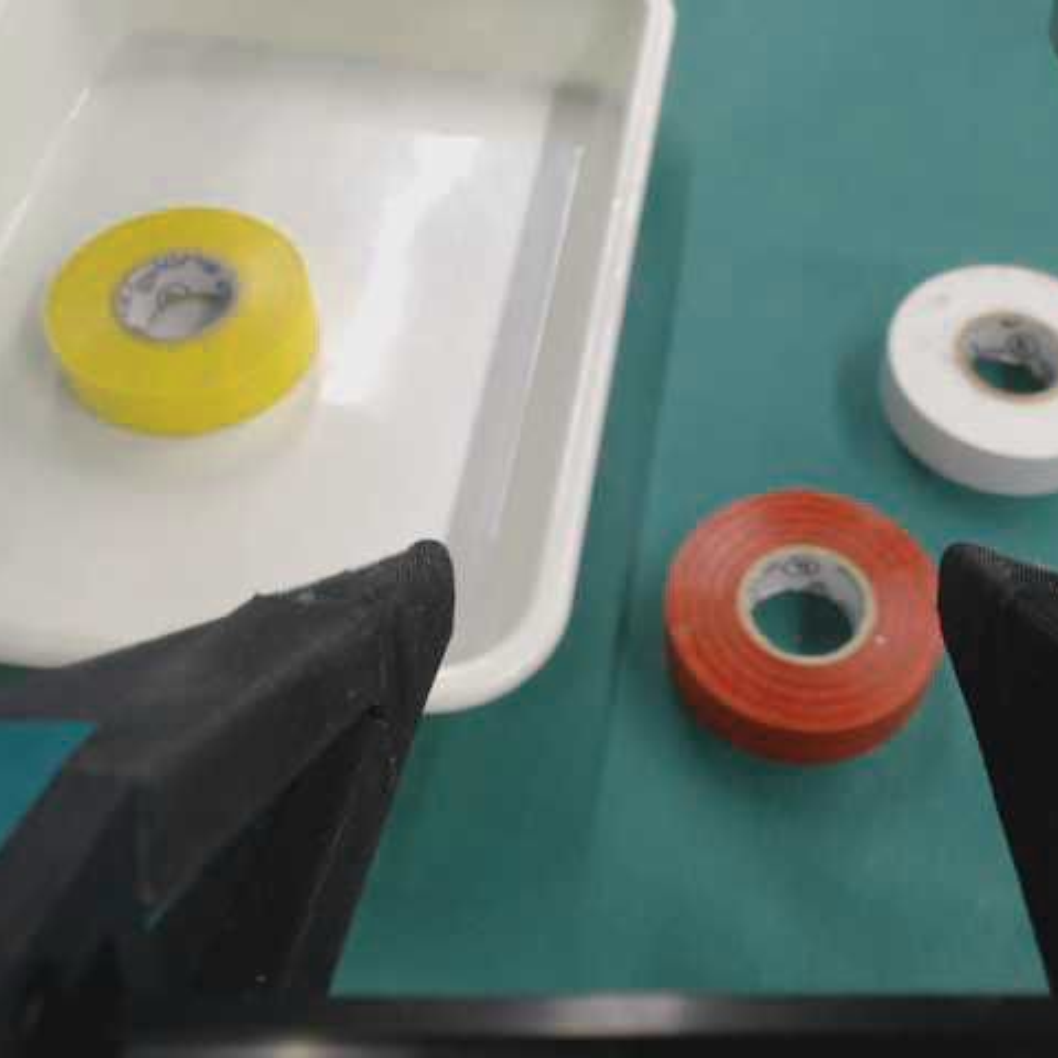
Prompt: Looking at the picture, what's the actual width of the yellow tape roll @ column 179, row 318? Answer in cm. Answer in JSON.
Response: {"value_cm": 7.2}

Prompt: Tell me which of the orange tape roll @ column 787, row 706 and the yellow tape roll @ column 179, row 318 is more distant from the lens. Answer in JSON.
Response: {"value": "yellow tape roll"}

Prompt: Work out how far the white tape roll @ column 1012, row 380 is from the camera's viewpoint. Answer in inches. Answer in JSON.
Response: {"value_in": 17.2}

